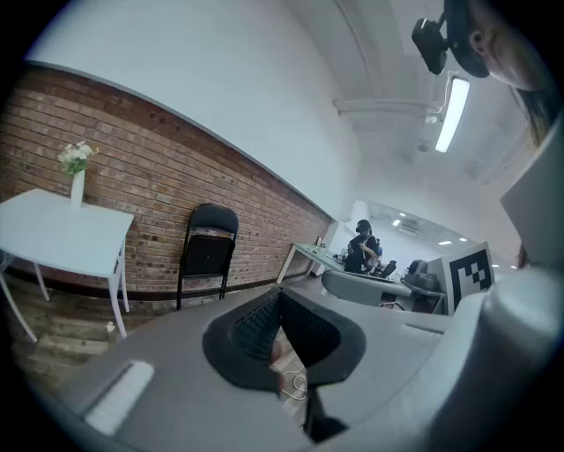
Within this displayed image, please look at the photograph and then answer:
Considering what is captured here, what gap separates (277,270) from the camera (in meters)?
2.05

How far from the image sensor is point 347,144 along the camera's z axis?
2080 millimetres

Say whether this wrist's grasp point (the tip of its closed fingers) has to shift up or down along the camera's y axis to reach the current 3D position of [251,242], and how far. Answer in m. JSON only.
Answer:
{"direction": "down", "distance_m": 0.141}

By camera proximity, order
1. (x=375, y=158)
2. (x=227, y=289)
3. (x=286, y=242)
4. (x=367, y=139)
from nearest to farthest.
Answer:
(x=227, y=289) < (x=286, y=242) < (x=367, y=139) < (x=375, y=158)

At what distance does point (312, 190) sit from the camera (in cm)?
172.0

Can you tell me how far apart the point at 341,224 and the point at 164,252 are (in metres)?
3.17

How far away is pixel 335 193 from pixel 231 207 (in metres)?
1.88

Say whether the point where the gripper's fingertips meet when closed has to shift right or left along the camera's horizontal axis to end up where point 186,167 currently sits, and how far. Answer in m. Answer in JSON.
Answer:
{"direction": "left", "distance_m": 0.675}

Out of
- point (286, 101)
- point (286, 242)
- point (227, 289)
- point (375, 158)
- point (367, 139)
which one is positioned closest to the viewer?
point (286, 101)

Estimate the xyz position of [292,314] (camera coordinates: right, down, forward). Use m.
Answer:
(0.006, 0.066, 0.087)

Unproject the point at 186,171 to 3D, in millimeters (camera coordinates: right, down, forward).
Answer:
(-670, -364, 756)

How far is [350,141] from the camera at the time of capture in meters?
2.12

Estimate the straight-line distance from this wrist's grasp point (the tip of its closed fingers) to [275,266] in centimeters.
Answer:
194.6

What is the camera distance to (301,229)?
215.8 centimetres

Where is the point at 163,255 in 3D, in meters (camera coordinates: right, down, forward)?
(-0.928, 0.237, 0.803)

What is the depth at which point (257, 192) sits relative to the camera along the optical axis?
4.161 feet

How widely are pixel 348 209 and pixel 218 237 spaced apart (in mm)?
2937

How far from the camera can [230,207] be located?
1.12m

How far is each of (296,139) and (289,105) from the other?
1.073 ft

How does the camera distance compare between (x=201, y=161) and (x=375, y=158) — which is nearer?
(x=201, y=161)

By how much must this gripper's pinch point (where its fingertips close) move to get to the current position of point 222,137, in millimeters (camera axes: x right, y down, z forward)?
(-409, -622, 618)

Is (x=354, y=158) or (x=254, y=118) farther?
(x=354, y=158)

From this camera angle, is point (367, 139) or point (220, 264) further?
point (367, 139)

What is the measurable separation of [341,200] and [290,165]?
181.5 centimetres

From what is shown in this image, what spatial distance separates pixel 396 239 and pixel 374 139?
402.9cm

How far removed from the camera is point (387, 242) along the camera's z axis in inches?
174.36

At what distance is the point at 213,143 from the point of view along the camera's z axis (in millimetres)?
812
